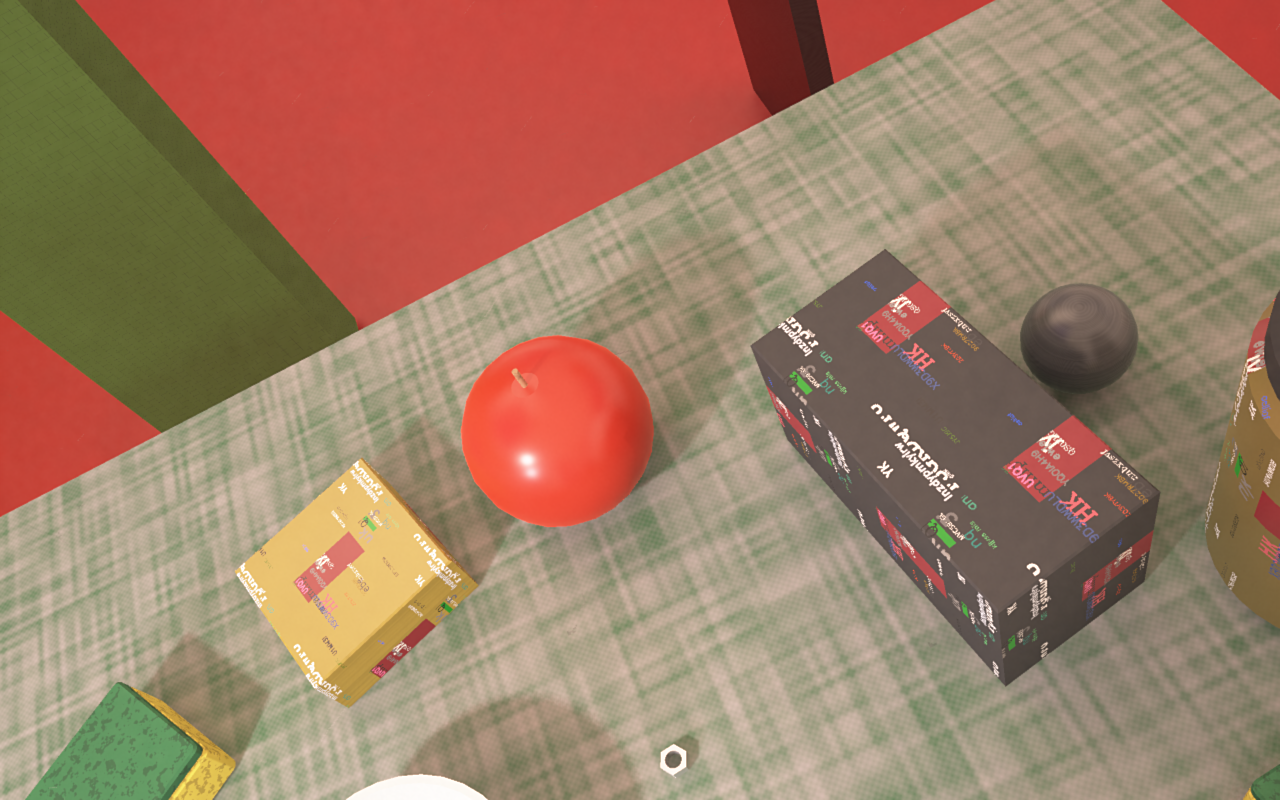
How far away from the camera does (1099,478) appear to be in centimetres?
35.0

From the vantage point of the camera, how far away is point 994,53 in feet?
1.815

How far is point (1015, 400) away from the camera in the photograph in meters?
0.372

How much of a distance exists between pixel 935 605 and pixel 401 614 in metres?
0.212

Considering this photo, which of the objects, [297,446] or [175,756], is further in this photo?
[297,446]

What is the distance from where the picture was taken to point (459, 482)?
51.6 cm

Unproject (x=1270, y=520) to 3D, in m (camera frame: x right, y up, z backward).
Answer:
(0.186, -0.036, -0.332)

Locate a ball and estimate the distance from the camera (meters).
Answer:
(1079, 338), 0.416 meters

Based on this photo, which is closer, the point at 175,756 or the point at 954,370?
the point at 954,370

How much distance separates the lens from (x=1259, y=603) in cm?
37.3

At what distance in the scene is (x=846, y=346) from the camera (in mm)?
403

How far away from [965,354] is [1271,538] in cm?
10.8

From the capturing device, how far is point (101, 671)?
0.521 metres

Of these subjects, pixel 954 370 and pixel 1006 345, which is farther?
pixel 1006 345

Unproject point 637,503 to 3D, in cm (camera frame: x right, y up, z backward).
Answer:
(-0.1, -4.4, -48.2)

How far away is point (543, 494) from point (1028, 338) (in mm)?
196

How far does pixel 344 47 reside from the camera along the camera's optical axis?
6.671 ft

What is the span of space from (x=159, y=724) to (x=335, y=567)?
0.306 feet
